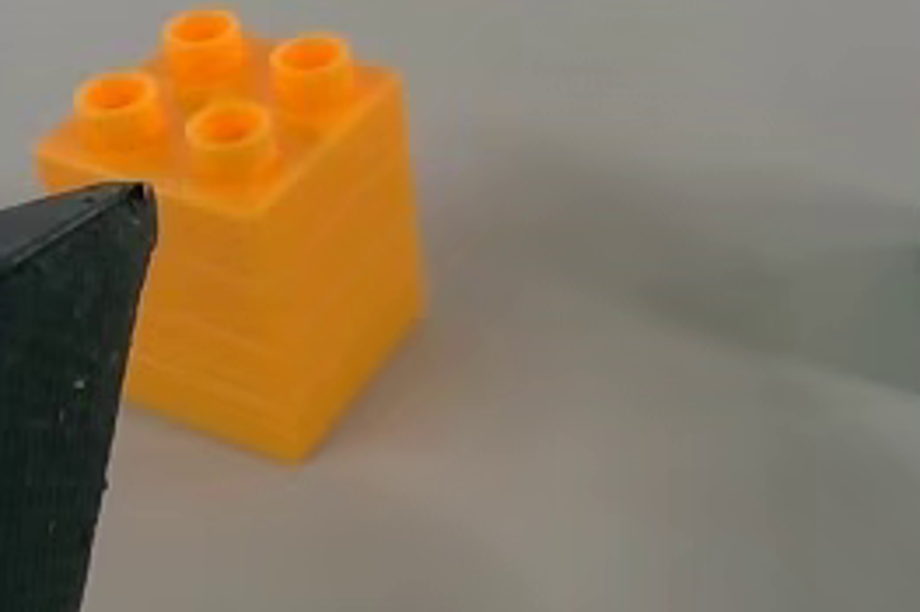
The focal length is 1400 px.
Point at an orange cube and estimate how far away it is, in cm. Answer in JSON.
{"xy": [285, 292], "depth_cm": 16.0}
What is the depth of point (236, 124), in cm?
16.3
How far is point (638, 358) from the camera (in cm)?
18.1
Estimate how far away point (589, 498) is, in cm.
16.3
